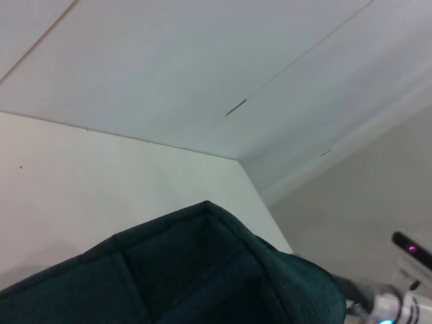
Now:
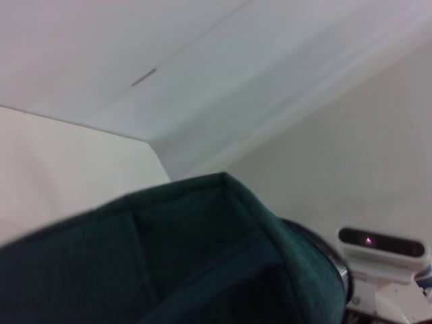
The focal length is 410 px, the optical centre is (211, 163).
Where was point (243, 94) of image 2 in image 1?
[322, 113]
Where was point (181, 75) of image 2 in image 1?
[266, 103]
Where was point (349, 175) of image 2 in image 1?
out of view
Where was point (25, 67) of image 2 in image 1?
[151, 109]
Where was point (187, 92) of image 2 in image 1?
[272, 115]
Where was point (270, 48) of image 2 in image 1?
[345, 72]
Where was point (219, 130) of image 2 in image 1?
[301, 146]
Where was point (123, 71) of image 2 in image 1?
[220, 105]
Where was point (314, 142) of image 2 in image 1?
[399, 153]
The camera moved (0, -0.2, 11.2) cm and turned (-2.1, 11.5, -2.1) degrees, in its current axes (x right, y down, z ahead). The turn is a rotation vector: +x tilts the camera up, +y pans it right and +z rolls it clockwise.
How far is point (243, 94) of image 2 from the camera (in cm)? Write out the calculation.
Same point in image 1: (322, 113)
Lens distortion: small
With the camera's turn undone = (322, 113) rotated by (2.1, -11.5, 2.1) degrees = (239, 102)
Disparity in y = 102 − 94 = 8 px, too small to triangulate
Depth by eye ≈ 84.3 cm
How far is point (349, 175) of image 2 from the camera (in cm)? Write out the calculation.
Same point in image 1: out of view, so can't triangulate
Depth by eye ≈ 135.4 cm
